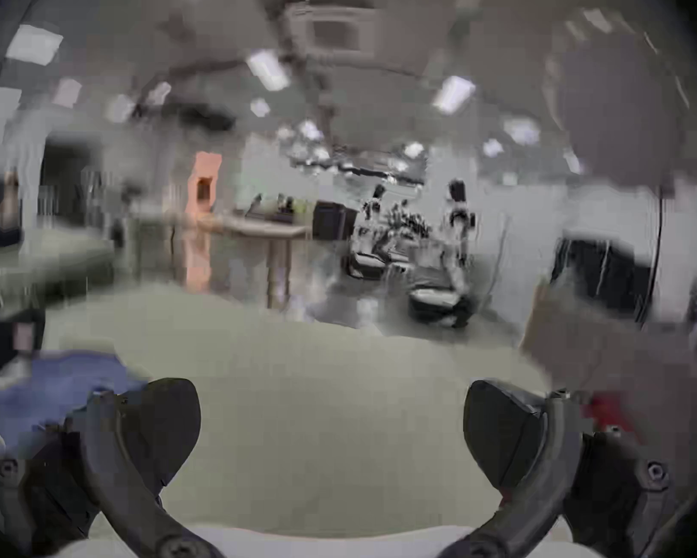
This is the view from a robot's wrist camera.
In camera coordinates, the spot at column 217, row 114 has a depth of 5089 mm.
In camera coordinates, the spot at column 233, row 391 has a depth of 552 mm.
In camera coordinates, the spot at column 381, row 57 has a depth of 4215 mm.
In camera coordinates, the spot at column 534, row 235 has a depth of 2225 mm.
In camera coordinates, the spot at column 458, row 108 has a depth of 4787 mm.
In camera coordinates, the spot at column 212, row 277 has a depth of 3023 mm.
